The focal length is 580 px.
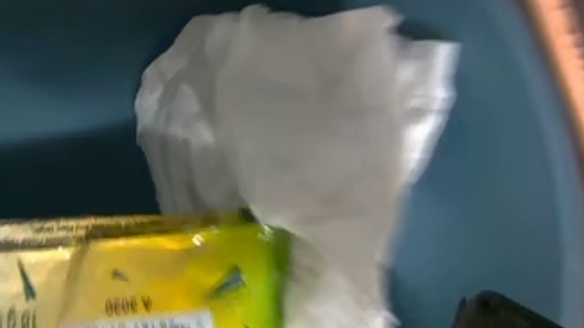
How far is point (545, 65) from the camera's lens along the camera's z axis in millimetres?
175

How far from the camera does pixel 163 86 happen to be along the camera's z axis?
142 mm

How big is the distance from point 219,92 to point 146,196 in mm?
33

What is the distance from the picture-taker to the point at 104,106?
0.141m

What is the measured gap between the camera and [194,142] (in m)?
0.141

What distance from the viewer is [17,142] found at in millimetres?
136

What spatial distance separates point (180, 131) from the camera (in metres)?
0.142

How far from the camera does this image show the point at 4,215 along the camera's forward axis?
13.7cm

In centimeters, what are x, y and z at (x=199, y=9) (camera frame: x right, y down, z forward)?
(-2.4, -3.9, 14.5)

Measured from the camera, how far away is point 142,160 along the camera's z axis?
0.477ft

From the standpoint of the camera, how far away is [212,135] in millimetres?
140

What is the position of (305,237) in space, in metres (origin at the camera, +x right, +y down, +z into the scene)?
(0.002, 0.016, 0.137)

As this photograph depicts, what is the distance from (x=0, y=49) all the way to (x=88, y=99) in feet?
0.081

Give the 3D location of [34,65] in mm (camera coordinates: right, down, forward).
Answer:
(-64, -24, 135)
